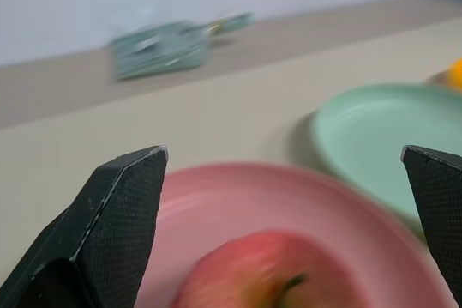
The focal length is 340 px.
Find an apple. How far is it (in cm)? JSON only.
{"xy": [270, 280], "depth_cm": 12.3}
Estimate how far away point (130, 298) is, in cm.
7.3
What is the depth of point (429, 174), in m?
0.086
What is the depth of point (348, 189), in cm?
20.4
